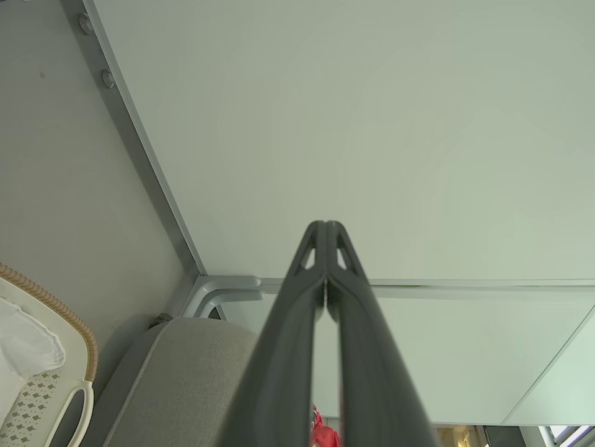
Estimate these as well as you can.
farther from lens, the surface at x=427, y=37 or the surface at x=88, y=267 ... the surface at x=88, y=267
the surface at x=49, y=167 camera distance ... 56.4 cm
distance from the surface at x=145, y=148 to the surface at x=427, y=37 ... 62.6 cm
